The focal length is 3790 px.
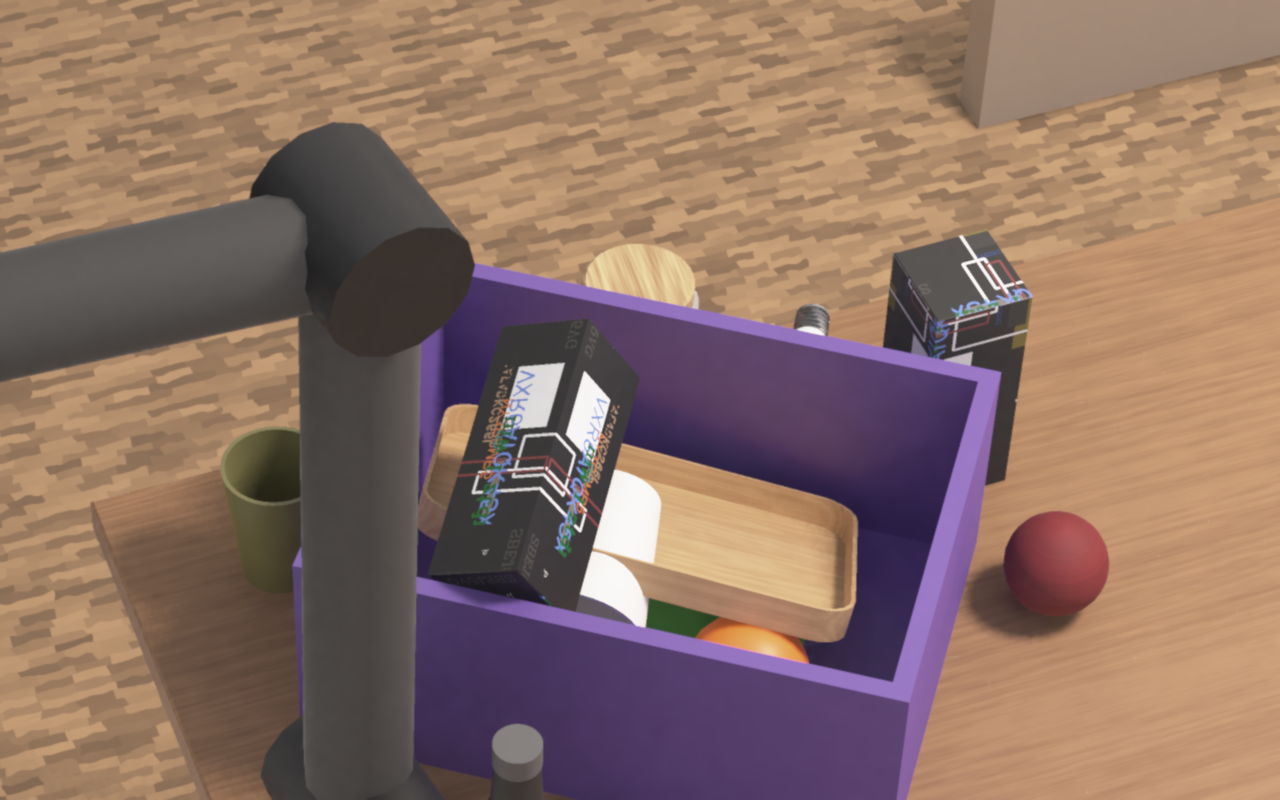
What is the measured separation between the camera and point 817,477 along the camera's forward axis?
264.0 cm

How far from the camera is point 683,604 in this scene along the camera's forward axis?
8.088 feet

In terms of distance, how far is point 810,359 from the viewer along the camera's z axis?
2.562 m

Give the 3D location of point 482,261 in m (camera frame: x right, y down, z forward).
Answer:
(-0.157, -0.138, 3.767)

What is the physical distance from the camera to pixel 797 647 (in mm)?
2478

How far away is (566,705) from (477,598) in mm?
99

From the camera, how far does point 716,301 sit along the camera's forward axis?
147.16 inches

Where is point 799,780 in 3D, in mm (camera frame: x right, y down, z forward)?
(102, 243, 2418)

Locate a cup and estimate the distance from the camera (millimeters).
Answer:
(265, 504), 2529 millimeters

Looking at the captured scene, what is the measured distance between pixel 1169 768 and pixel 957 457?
0.843 feet

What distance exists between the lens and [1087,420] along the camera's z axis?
275.1 cm

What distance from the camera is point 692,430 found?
8.661 ft

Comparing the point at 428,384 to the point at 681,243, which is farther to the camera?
the point at 681,243

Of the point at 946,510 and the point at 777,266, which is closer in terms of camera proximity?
the point at 946,510

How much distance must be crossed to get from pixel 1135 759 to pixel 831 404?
1.035ft

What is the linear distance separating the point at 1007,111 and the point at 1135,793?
1521 mm

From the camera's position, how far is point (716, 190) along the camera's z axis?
3.851 meters
